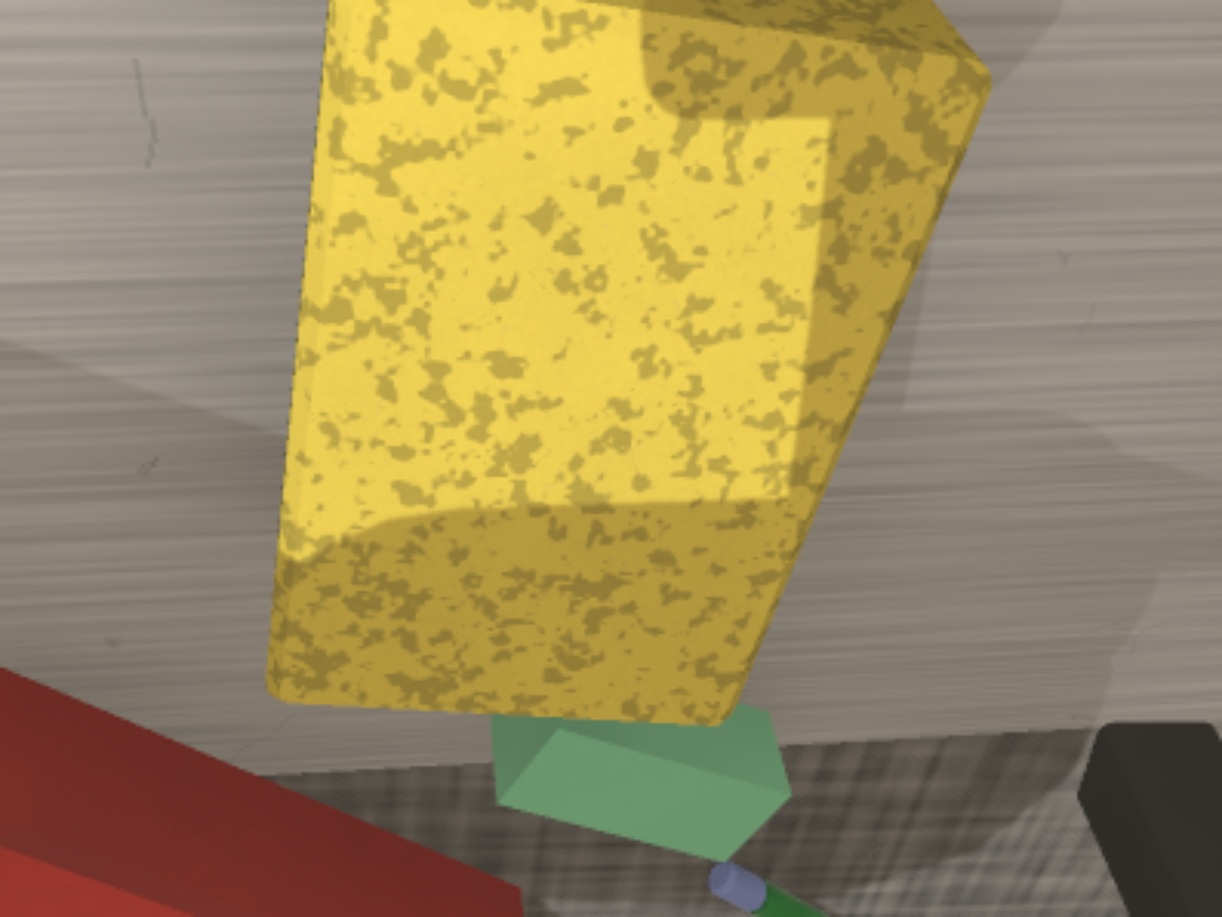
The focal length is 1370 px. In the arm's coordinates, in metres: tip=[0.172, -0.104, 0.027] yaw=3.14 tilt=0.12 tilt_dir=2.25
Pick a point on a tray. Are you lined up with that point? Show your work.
Tray: at (192, 856)
Spot straight below the gripper: (486, 420)
Gap right in the picture: about -0.049 m
Gap up in the picture: about -0.097 m
Picture right, in the arm's axes = (cos(yaw), sin(yaw)) = (cos(3.14), sin(3.14)) = (-1.000, 0.002)
Picture up, in the arm's axes = (-sin(yaw), cos(yaw)) = (-0.002, -1.000)
Move = gap right * picture right + gap up * picture up = -0.049 * (-1.000, 0.002) + (-0.097) * (-0.002, -1.000) = (0.049, 0.097) m
New position = tip + move = (0.172, -0.104) + (0.049, 0.097) = (0.221, -0.007) m
Length of the move = sqrt(0.049^2 + 0.097^2) = 0.109 m
Lined up (within 0.02 m)? 0.109 >= 0.02, so no
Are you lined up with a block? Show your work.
Block: at (644, 776)
Spot straight below the gripper: (486, 420)
Gap right in the picture: about 0.025 m
Gap up in the picture: about -0.088 m
Picture right, in the arm's axes = (cos(yaw), sin(yaw)) = (cos(3.14), sin(3.14)) = (-1.000, 0.002)
Picture up, in the arm's axes = (-sin(yaw), cos(yaw)) = (-0.002, -1.000)
Move = gap right * picture right + gap up * picture up = 0.025 * (-1.000, 0.002) + (-0.088) * (-0.002, -1.000) = (-0.025, 0.088) m
New position = tip + move = (0.172, -0.104) + (-0.025, 0.088) = (0.147, -0.016) m
Length of the move = sqrt((-0.025)^2 + 0.088^2) = 0.091 m
Lined up (within 0.02 m)? 0.091 >= 0.02, so no
